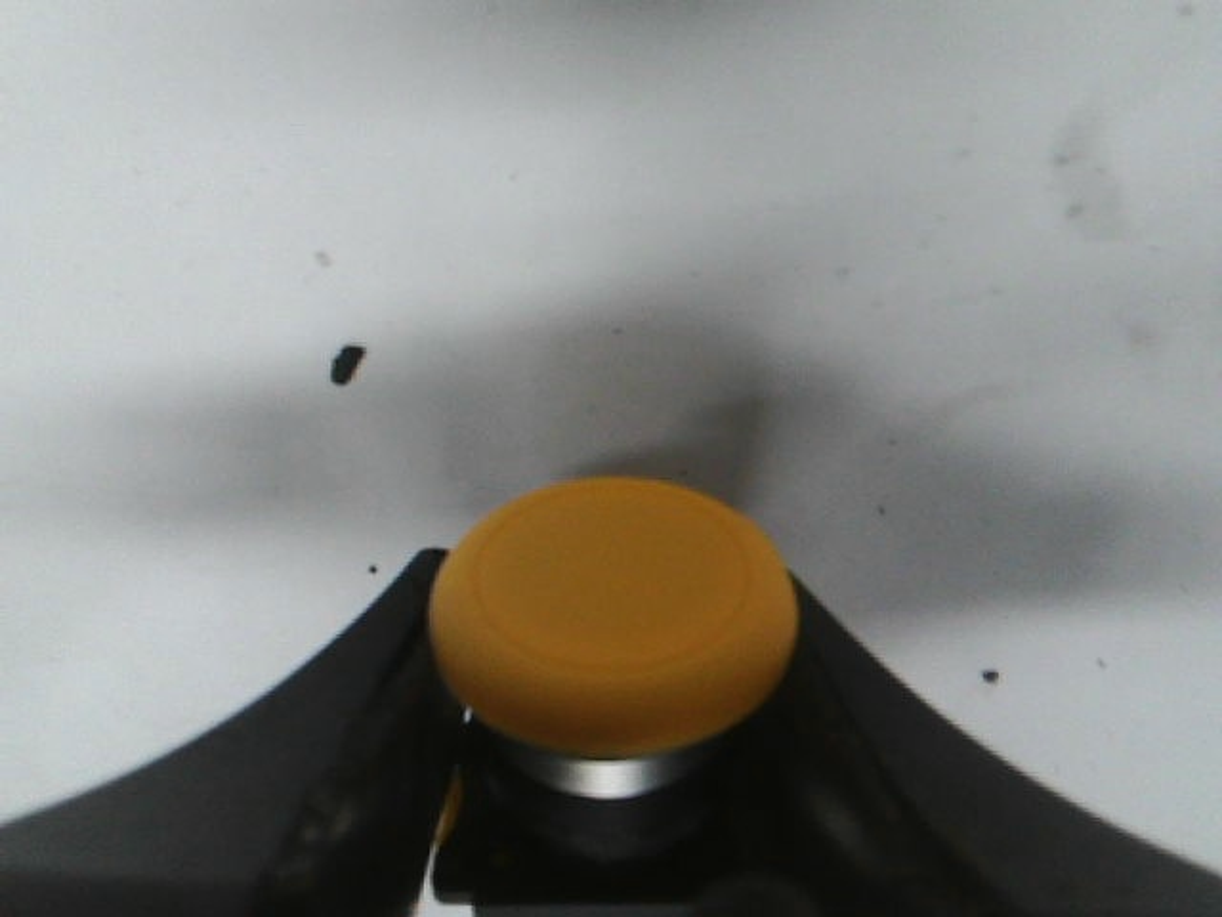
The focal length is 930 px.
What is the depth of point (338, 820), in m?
0.069
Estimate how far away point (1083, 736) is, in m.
0.149
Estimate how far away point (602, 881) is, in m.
0.098
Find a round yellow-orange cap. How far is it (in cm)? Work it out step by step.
Pixel: (613, 616)
Endpoints: (430, 618), (795, 618)
Size in the image = 795 − 430 = 365 px
True size ≈ 3.8 cm
Depth = focal length × true size / size in the image = 930 × 3.8 / 365 = 9.7 cm
